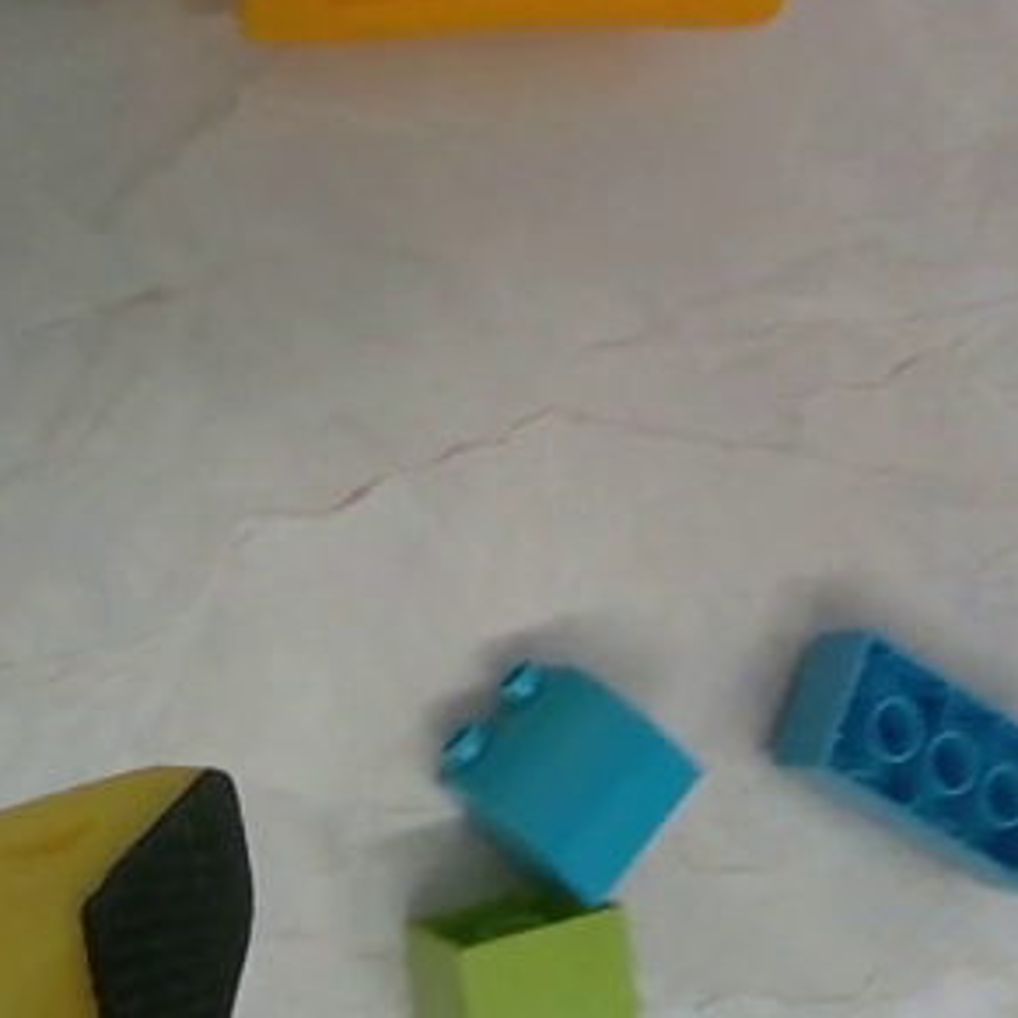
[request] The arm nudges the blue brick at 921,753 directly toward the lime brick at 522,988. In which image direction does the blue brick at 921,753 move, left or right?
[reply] left
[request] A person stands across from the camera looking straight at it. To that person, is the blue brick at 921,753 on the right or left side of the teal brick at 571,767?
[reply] left
